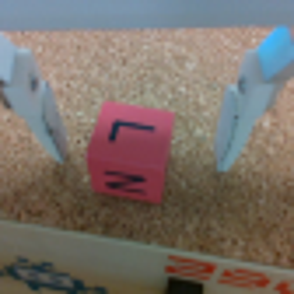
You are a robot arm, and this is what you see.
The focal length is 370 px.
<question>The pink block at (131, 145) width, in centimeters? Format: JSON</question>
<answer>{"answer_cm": 3.4}</answer>
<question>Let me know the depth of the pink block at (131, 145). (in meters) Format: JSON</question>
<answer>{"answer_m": 0.164}</answer>
